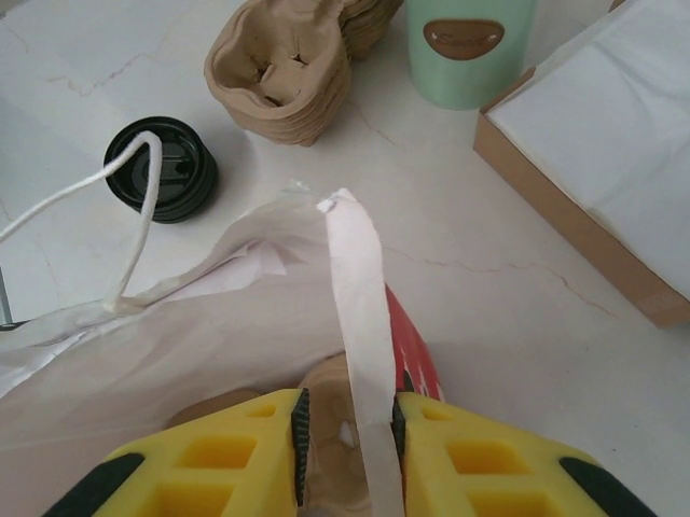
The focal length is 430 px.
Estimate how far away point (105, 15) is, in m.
0.531
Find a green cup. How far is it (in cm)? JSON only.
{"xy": [469, 49], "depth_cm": 32.2}
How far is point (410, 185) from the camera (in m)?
0.383
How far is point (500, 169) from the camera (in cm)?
36.1
